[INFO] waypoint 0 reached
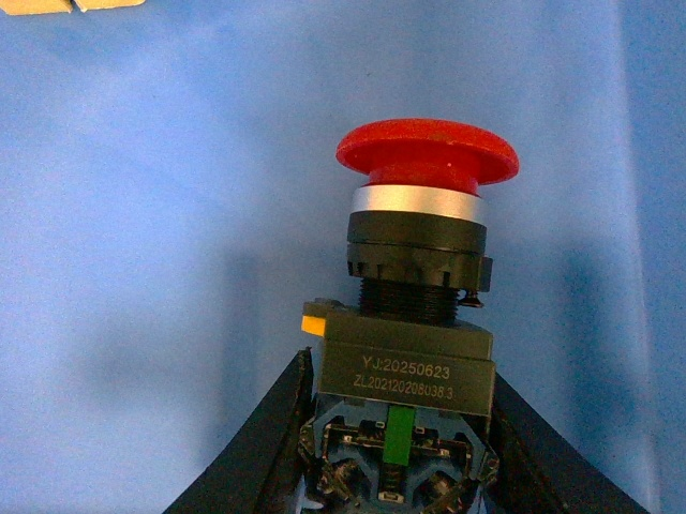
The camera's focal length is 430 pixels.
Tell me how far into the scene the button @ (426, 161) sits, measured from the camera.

8.1 cm

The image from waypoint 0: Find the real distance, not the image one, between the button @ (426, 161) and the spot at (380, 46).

6.1 cm

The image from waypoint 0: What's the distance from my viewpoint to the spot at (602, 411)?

10.7 cm

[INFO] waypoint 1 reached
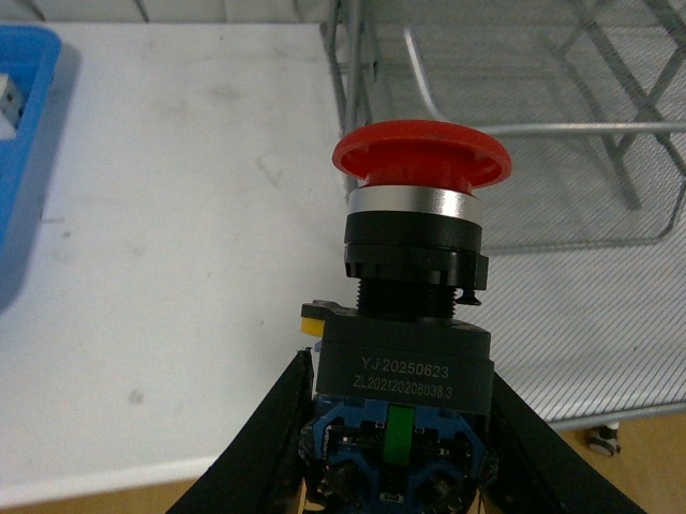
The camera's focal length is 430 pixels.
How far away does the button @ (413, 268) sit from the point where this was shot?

7.5 cm

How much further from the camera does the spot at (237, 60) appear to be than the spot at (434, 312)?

39.1 cm

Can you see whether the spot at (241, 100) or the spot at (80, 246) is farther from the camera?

the spot at (241, 100)

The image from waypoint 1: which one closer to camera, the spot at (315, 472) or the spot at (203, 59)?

the spot at (315, 472)

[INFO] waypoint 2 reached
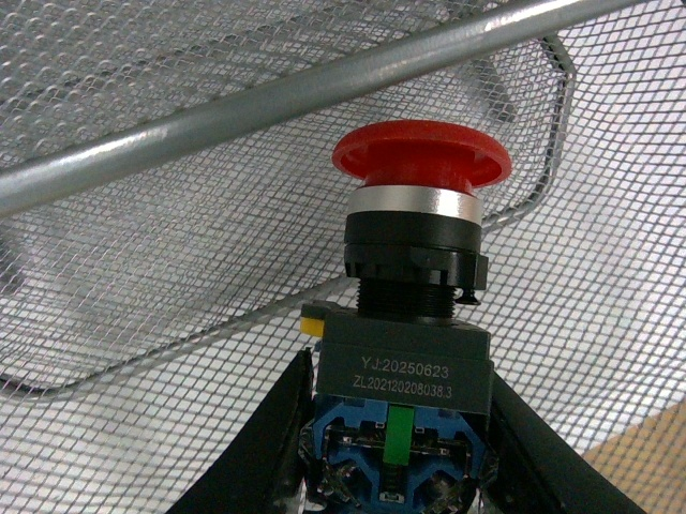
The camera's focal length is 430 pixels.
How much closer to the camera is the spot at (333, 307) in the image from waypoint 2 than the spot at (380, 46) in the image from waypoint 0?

3.5 cm

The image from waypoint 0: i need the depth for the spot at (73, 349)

12.0 cm

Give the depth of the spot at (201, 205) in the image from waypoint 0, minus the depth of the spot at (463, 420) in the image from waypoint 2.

4.6 cm

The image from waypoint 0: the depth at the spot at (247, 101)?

12.4 cm

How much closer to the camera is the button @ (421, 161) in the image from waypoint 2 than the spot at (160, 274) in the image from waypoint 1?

25.7 cm

